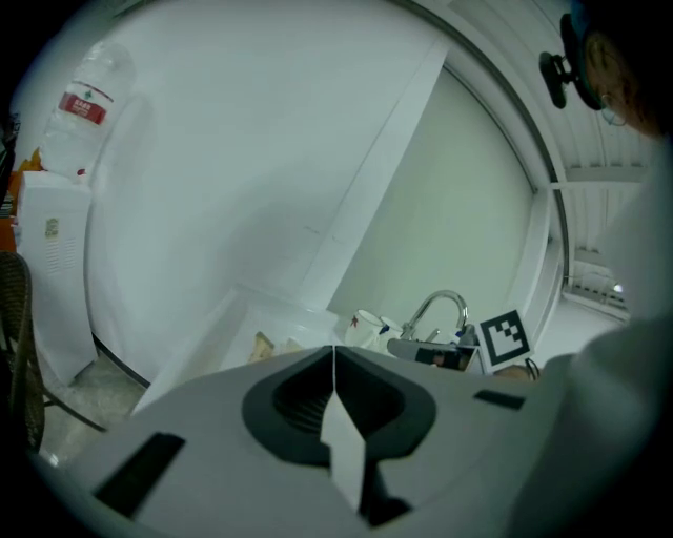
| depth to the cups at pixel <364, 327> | 14.3 inches |
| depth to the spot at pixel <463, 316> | 12.8 inches |
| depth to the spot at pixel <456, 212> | 25.9 inches |
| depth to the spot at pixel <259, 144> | 12.5 inches |
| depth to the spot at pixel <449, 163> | 23.7 inches |
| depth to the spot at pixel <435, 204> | 24.5 inches |
